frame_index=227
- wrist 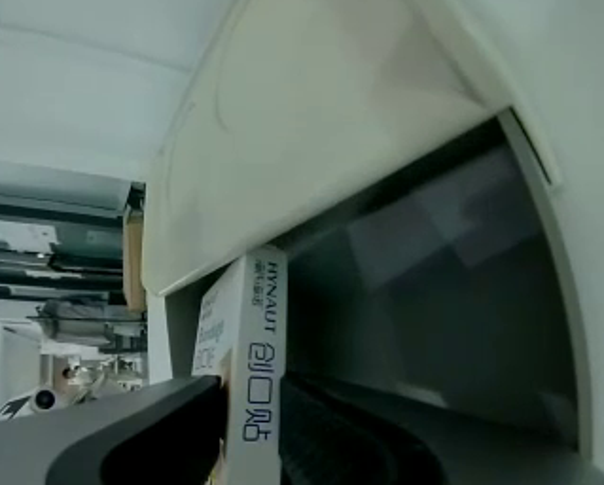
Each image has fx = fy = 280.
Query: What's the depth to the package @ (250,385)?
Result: Maybe 0.10m.
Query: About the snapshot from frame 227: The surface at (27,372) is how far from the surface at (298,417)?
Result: Around 5.59m, point to point.
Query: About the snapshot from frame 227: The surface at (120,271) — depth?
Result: 2.04m.
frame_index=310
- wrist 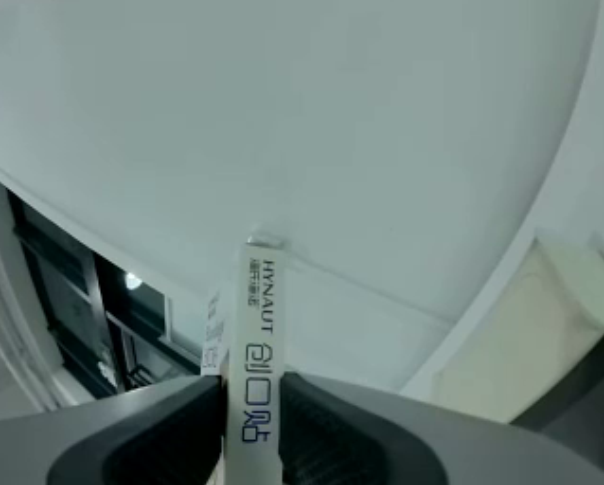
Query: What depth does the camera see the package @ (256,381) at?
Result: Approximately 0.10m.
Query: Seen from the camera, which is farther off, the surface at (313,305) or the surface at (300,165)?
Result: the surface at (313,305)
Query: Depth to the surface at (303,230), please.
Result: 0.70m from the camera.
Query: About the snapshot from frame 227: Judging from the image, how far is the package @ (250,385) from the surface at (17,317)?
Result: Somewhere around 4.30m.
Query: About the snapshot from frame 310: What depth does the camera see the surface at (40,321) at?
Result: I'd estimate 3.13m.
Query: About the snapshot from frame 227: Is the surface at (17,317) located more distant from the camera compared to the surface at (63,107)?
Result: yep
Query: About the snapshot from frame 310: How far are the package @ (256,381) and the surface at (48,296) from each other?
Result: It's about 4.48m.
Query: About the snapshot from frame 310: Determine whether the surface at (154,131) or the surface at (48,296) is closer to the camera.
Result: The surface at (154,131) is nearer.
